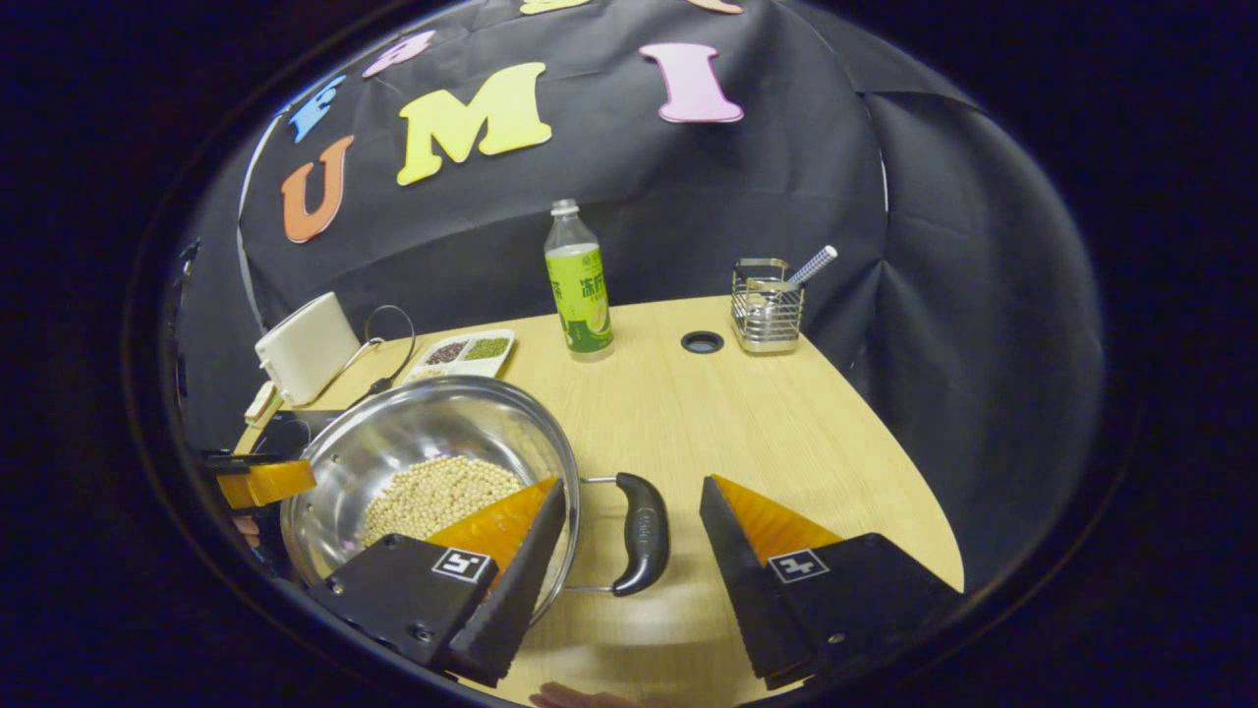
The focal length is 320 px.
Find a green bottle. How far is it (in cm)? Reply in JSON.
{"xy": [574, 257], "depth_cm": 31.4}
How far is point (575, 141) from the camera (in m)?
0.460
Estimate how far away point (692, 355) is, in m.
0.376
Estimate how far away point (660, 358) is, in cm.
37.8
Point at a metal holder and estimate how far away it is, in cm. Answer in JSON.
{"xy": [767, 301], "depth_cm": 32.4}
